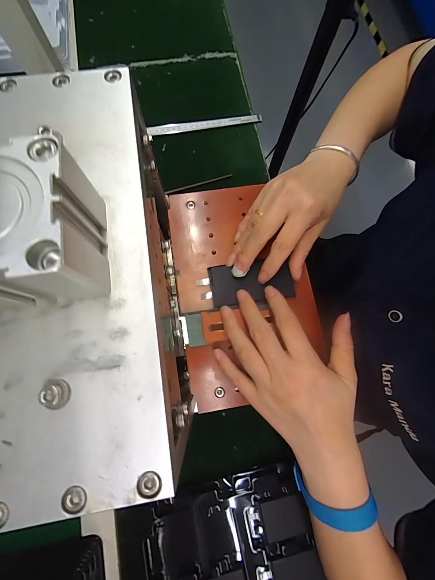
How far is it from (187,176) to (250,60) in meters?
0.48

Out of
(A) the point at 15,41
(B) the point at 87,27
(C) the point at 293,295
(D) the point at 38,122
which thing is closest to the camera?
(D) the point at 38,122

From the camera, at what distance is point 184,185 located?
40.5cm

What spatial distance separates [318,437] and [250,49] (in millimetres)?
827

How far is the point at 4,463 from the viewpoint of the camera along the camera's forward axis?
3.99 inches

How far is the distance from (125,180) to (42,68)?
1.265ft

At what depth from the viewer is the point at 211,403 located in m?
0.23

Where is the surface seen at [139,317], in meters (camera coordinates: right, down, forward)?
(-0.037, 0.013, 0.117)

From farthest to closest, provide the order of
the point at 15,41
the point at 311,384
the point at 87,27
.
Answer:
the point at 87,27 > the point at 15,41 > the point at 311,384

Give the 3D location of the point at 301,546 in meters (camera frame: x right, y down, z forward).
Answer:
(0.099, 0.302, 0.293)

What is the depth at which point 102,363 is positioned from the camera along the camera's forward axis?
11.2 centimetres

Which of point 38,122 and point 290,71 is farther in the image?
point 290,71

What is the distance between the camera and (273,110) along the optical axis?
75.5cm

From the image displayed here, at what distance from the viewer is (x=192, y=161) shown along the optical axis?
0.42m

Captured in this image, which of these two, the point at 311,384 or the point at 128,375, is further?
the point at 311,384

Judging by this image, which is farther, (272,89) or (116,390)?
(272,89)

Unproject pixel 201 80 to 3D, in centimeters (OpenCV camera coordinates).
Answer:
(-3.0, -40.4, 48.2)

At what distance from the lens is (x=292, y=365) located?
20.1cm

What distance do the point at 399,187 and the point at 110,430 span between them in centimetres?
52.8

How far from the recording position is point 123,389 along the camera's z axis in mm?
109

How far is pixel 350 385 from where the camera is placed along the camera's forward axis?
0.693ft

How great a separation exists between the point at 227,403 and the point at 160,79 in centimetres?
54.9

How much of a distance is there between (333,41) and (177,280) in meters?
0.58
